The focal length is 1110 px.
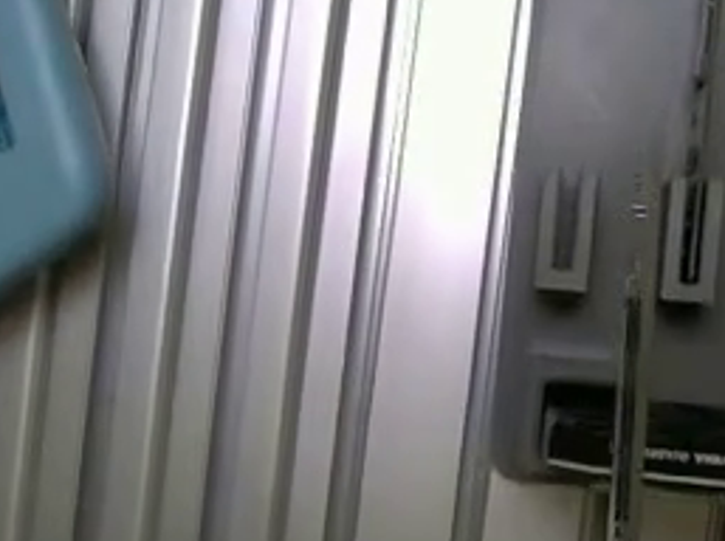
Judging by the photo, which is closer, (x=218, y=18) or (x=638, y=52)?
(x=638, y=52)

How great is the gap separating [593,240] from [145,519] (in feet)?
0.537

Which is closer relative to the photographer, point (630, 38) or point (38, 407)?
point (630, 38)

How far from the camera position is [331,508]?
0.347m

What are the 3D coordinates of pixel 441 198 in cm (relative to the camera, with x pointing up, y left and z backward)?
(2.2, -2.5, -34.4)

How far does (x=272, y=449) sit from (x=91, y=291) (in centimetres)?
7.5

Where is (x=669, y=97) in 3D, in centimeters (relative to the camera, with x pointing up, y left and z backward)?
(5.2, -9.2, -32.6)

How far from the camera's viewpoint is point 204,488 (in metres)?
0.353

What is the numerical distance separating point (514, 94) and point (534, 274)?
6.3cm

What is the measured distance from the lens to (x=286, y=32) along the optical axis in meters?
0.354

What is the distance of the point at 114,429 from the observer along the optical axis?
358 mm

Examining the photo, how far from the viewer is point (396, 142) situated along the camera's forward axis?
0.347 meters

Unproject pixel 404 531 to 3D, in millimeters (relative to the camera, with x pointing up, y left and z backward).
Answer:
(-81, -14, -343)

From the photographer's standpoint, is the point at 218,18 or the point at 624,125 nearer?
the point at 624,125

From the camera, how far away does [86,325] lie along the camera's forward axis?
0.360m

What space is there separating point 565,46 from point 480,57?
2.7 centimetres

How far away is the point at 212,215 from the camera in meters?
0.355

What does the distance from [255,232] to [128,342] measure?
0.052 metres

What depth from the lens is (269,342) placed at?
35.2 centimetres

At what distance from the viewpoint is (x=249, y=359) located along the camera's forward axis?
35.2 cm

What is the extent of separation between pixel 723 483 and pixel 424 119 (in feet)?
0.491
